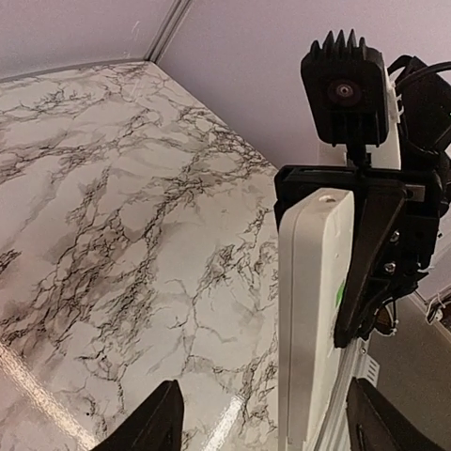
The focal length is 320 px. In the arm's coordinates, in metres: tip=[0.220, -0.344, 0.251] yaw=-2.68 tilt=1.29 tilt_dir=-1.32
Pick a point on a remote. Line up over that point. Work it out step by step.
Remote: at (311, 311)
Spot straight below the gripper: (118, 443)
Gap right in the image ≈ 0.006 m
Gap up in the image ≈ 0.025 m
Image right, in the arm's axes = (cos(yaw), sin(yaw)) = (cos(-2.68), sin(-2.68)) = (-0.895, -0.445)
Image up, in the arm's axes = (-sin(yaw), cos(yaw)) = (0.445, -0.895)
Move = gap right * image right + gap up * image up = 0.006 * (-0.895, -0.445) + 0.025 * (0.445, -0.895) = (0.006, -0.025) m
Target = tip + move = (0.220, -0.344) + (0.006, -0.025) = (0.226, -0.369) m
Length of the move = sqrt(0.006^2 + (-0.025)^2) = 0.026 m
Lined up to begin with (within 0.02 m)? 0.026 >= 0.02, so no
